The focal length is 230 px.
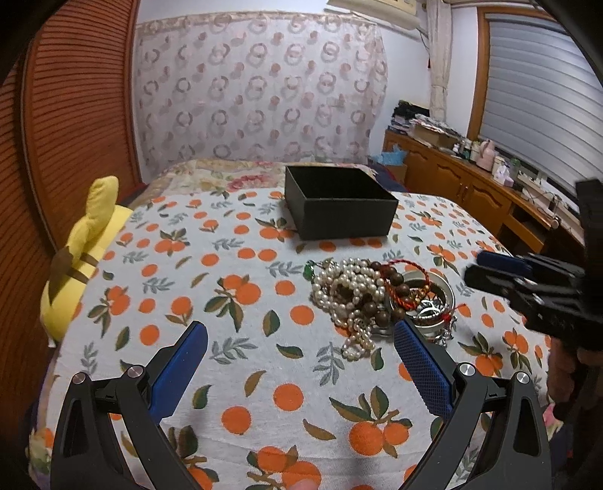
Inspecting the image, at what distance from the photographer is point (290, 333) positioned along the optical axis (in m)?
0.19

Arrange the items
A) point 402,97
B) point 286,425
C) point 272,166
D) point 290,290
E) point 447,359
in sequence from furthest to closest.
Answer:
1. point 402,97
2. point 272,166
3. point 290,290
4. point 286,425
5. point 447,359

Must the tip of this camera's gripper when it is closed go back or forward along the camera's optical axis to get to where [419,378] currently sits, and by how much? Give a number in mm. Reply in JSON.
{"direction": "back", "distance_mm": 53}

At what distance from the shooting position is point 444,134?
1.39 meters

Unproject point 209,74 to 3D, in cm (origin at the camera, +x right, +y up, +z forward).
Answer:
(-77.2, 153.6, 138.9)

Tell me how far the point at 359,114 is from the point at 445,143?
856mm

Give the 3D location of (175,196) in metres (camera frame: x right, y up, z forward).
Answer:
(-0.227, 0.108, 0.366)

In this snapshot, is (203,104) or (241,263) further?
(203,104)

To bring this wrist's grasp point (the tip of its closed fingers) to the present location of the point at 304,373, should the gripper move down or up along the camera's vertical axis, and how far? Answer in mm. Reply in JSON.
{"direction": "down", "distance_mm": 52}

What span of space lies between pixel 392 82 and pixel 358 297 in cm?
246.0

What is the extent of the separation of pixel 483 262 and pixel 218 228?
31.4cm

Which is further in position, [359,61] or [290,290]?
[359,61]

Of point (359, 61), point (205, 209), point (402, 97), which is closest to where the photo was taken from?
point (205, 209)

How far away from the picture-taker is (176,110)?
4.935ft

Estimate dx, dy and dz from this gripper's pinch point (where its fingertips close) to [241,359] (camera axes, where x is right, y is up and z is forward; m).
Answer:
(-0.046, -0.044, 0.031)

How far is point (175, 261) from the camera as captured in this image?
0.780 ft

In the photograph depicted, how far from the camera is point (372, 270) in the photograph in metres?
0.23

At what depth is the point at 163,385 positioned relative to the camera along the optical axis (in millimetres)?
61

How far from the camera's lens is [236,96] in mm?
1586

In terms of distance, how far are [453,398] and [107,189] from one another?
0.62m

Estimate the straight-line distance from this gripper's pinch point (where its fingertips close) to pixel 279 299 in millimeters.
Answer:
85

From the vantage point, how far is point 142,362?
0.14m

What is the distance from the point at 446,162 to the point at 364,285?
5.621 ft

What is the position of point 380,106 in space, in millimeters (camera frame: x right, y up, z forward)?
(782, 1481, 1842)

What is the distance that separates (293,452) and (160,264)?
0.23 metres

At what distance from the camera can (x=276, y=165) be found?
135.6cm

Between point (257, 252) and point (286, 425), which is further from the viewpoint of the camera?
point (257, 252)
